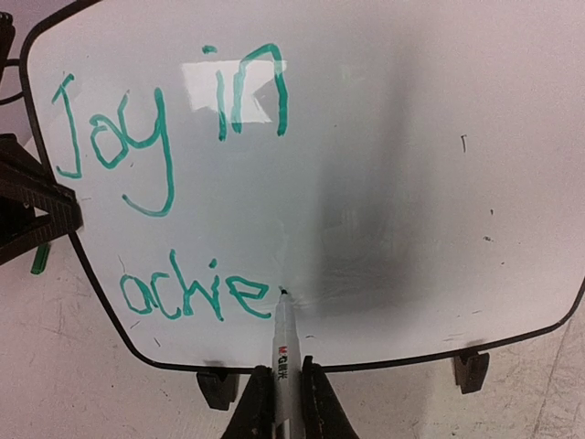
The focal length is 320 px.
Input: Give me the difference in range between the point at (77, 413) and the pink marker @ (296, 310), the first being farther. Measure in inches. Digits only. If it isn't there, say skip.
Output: skip
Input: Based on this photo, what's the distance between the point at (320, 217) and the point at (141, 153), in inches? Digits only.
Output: 3.2
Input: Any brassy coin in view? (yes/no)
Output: no
